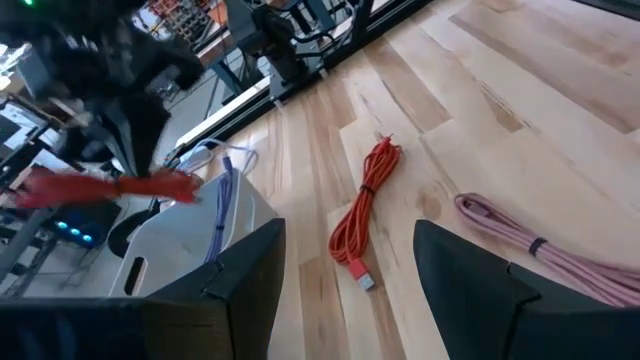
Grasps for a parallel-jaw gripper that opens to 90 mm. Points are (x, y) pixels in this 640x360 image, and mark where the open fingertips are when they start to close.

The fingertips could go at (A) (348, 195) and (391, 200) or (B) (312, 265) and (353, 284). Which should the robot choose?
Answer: A

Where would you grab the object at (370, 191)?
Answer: [[338, 210], [392, 200]]

